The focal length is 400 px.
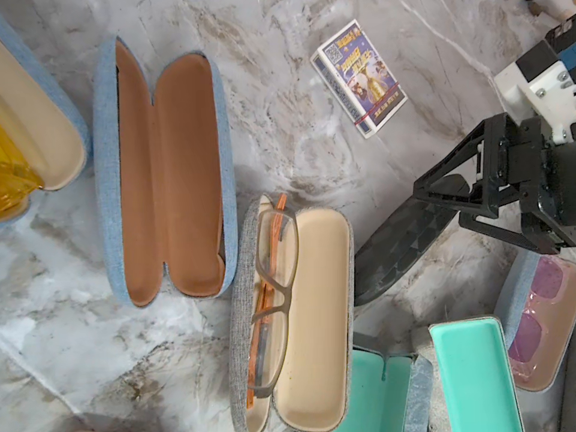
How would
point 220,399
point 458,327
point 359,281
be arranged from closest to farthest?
point 220,399 < point 359,281 < point 458,327

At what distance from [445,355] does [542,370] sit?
0.357 feet

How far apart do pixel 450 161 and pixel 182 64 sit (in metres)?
0.201

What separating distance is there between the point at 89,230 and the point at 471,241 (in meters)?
0.363

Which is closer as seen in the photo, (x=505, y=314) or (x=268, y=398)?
(x=268, y=398)

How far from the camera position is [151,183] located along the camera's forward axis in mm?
290

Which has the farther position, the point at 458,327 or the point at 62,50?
the point at 458,327

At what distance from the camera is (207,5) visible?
0.345 metres

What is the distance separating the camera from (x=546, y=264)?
0.430 m

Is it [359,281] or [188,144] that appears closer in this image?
[188,144]

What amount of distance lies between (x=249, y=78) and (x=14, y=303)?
0.227 m

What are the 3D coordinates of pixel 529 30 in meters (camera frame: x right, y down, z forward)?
(0.332, -0.236, 0.542)

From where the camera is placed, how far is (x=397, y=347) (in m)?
0.361

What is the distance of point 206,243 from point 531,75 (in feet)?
0.967

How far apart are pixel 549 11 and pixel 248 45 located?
521 mm

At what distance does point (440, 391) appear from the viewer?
0.302 meters

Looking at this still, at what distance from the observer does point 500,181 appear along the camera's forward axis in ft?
0.860

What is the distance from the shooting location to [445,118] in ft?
1.454

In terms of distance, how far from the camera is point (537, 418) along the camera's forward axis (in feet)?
1.376

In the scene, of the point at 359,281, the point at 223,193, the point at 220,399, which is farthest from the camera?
the point at 359,281

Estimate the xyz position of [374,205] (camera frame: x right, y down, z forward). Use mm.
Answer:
(84, -8, 381)

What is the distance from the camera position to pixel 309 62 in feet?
1.240

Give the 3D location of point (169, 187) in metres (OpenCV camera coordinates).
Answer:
(-0.082, -0.017, 0.294)
